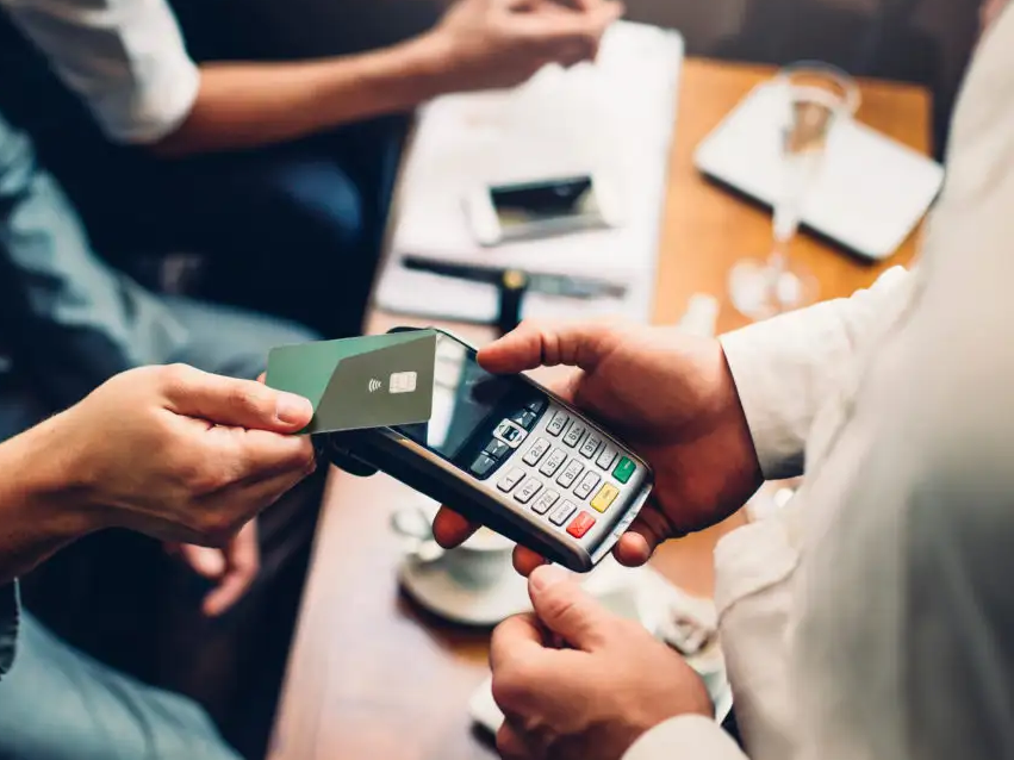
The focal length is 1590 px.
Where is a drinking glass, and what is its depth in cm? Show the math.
Position in the image: (798, 180)
Edges: (761, 318), (822, 64)
Size in pixels = sqrt((822 - 761)**2 + (318 - 64)**2) = 261 px
Real size ~ 21.9 cm
Distance = focal length * real size / size in pixels = 1590 * 21.9 / 261 = 133.4 cm
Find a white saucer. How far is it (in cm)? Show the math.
Position in the image: (462, 596)
Edges: (400, 583), (529, 608)
Size in pixels = sqrt((529 - 400)**2 + (608 - 583)**2) = 131 px
Real size ~ 9.4 cm
Distance = focal length * real size / size in pixels = 1590 * 9.4 / 131 = 114.1 cm
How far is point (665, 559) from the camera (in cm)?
117.1
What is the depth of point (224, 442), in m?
1.035
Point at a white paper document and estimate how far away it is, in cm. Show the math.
Position in the image: (533, 149)
Edges: (379, 303), (680, 61)
Size in pixels = sqrt((680 - 379)**2 + (303 - 61)**2) = 386 px
Real size ~ 34.9 cm
Distance = focal length * real size / size in pixels = 1590 * 34.9 / 386 = 143.8 cm
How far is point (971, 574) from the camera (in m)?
0.800
